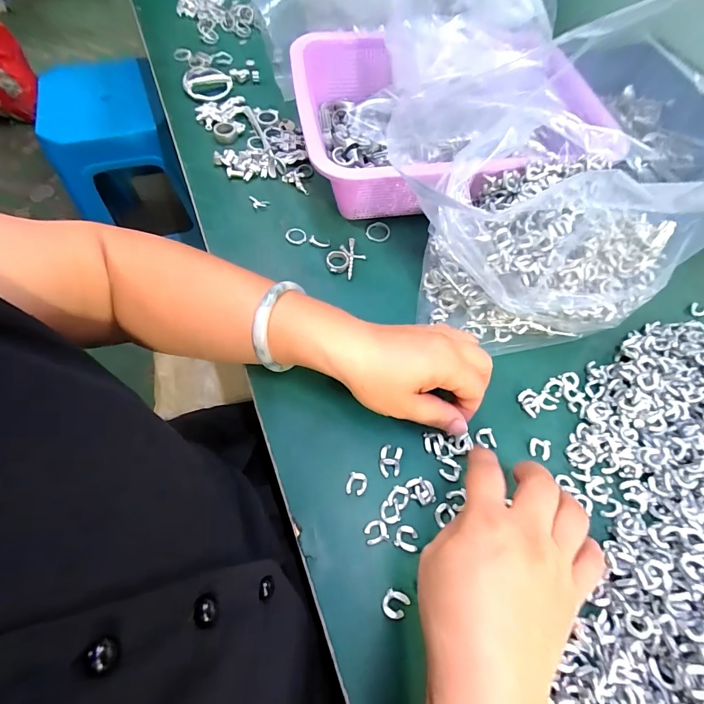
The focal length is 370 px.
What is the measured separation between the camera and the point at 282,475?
27.4 cm

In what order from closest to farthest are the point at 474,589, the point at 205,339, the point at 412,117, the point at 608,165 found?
the point at 474,589 < the point at 205,339 < the point at 608,165 < the point at 412,117

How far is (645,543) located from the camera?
0.257 metres

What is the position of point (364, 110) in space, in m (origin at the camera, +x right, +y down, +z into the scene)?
(0.013, -0.261, 0.396)

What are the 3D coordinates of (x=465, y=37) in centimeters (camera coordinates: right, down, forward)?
(9.5, -26.5, 30.9)

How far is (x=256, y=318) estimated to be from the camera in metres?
0.253

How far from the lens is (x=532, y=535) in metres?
0.193

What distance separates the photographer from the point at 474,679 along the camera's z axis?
15.9cm

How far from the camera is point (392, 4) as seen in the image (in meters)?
0.470

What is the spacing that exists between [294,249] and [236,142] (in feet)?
0.551

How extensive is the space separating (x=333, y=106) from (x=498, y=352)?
32.8cm

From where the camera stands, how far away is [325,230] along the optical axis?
375 mm

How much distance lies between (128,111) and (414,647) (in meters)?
1.061

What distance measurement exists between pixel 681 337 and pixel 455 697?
0.344 m

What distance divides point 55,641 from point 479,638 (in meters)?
0.165

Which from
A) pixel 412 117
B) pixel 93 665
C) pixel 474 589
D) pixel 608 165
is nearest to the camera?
pixel 93 665

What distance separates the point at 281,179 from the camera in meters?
0.401

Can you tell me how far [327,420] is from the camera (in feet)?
0.959

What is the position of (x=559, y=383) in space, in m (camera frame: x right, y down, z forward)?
(0.177, 0.027, 0.313)

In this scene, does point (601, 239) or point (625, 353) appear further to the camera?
point (625, 353)

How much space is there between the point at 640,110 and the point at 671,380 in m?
0.356

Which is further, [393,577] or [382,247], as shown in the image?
[382,247]

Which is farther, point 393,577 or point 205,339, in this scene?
point 205,339
